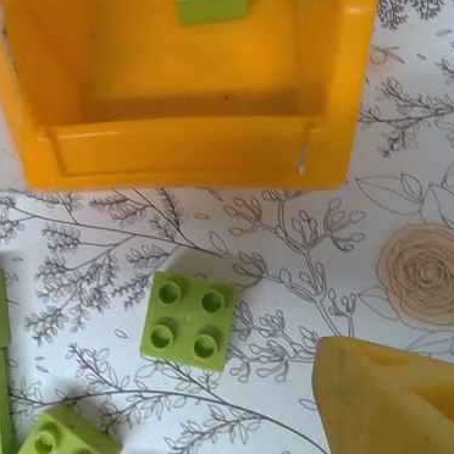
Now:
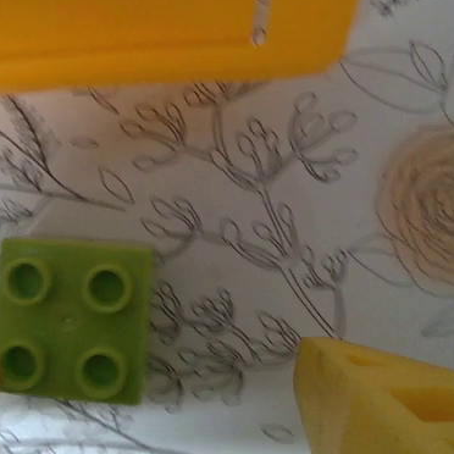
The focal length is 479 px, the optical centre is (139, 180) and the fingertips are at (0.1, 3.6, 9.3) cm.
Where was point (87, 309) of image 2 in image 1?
[199, 313]
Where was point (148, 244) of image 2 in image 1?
[235, 280]
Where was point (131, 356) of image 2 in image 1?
[221, 342]
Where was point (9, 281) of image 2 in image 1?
[159, 293]
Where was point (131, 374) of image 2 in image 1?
[220, 352]
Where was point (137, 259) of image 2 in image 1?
[229, 289]
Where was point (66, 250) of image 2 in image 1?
[191, 280]
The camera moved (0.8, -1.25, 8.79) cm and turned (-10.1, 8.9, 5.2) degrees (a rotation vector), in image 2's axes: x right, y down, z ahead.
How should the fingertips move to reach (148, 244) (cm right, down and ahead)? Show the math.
Same point in image 1: (235, 280)
Lens distortion: small
Corrected for the turn = (235, 280) rotated by (10.1, -8.9, -5.2) degrees = (163, 188)
Disparity in y = 188 - 244 = -56 px
Pixels from centre = 188 - 180 = 8 px
Depth = (focal length · move down - pixels from centre · move ahead) / disparity = (479 · (-1.25) - 8 · 8.79) / (-56) = (-598.75 - 70.32) / (-56) = -669.07 / (-56) = 11.9 cm
Right of the camera = (x - centre x) · depth / focal length = (148 - 139) · 11.9 / 479 = 0.2 cm
Down from the camera = (y - centre y) · depth / focal length = (244 - 180) · 11.9 / 479 = 1.6 cm
From the fingertips = (right, down, depth) - fingertips = (0.2, 1.6, 11.9) - (0.1, 3.6, 9.3) = (0.1, -2.0, 2.6) cm
Would closing now pinch that exact spot? no
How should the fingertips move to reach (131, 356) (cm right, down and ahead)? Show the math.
Same point in image 1: (221, 342)
Lens distortion: small
Corrected for the turn = (221, 342) rotated by (10.1, -8.9, -5.2) degrees = (154, 246)
Disparity in y = 246 - 356 = -110 px
Pixels from centre = 246 - 180 = 66 px
Depth = (focal length · move down - pixels from centre · move ahead) / disparity = (479 · (-1.25) - 66 · 8.79) / (-110) = (-598.75 - 580.14) / (-110) = -1178.89 / (-110) = 10.7 cm
Right of the camera = (x - centre x) · depth / focal length = (131 - 139) · 10.7 / 479 = -0.2 cm
Down from the camera = (y - centre y) · depth / focal length = (356 - 180) · 10.7 / 479 = 3.9 cm
From the fingertips = (right, down, depth) - fingertips = (-0.2, 3.9, 10.7) - (0.1, 3.6, 9.3) = (-0.3, 0.3, 1.4) cm
Would closing now pinch that exact spot? maybe
